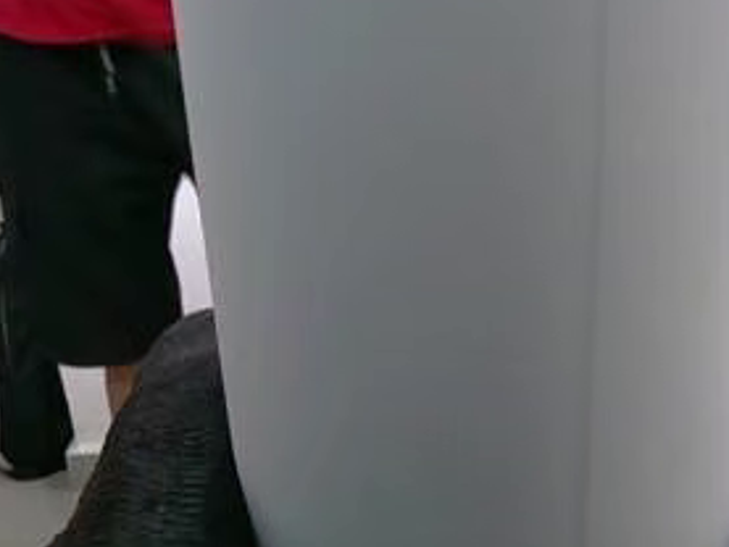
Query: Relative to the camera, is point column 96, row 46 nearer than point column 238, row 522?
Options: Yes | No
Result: No
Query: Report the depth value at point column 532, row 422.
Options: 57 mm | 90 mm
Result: 57 mm
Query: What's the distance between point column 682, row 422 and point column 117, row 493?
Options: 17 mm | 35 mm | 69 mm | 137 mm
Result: 35 mm
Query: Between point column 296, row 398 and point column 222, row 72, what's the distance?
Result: 19 mm.
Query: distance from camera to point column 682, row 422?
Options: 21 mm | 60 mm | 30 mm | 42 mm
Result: 60 mm
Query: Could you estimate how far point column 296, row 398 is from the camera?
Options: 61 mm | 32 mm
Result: 61 mm
